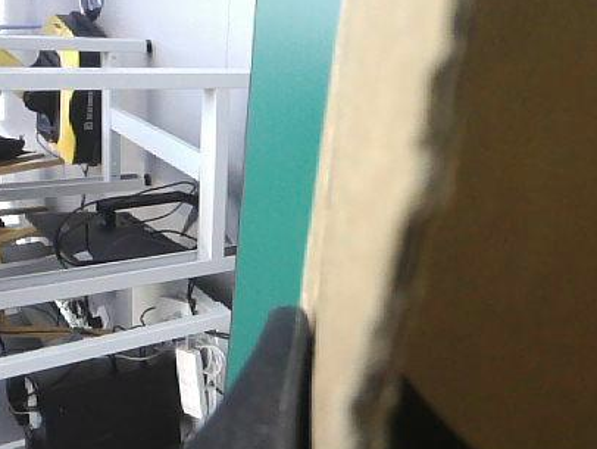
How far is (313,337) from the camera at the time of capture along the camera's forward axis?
0.104m

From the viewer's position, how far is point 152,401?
235.9 centimetres

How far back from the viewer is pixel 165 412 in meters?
2.392

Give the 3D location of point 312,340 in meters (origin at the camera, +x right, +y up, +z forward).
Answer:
(0.002, -0.016, 0.104)

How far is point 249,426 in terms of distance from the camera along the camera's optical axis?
0.273ft

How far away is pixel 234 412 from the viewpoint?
0.086m

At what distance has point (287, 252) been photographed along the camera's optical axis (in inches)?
21.11

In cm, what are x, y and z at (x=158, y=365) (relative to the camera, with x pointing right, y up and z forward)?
(-43.8, -43.9, 232.9)

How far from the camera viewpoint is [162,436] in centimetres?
241.4

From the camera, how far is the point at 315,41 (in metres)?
0.478

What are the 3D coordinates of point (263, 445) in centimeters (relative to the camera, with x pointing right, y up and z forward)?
(-0.4, -2.3, 7.9)

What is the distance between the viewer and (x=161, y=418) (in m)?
2.391
